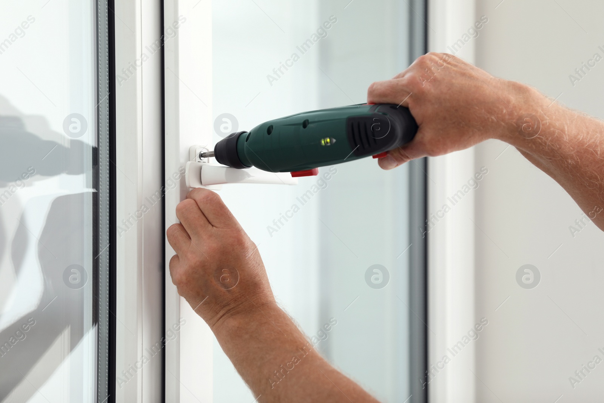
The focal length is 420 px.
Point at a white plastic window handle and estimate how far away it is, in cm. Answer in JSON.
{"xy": [232, 176], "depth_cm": 47.7}
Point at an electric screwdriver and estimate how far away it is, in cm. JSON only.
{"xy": [318, 138], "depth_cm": 40.9}
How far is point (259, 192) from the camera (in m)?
0.653
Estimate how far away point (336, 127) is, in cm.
40.5
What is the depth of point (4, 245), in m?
0.341
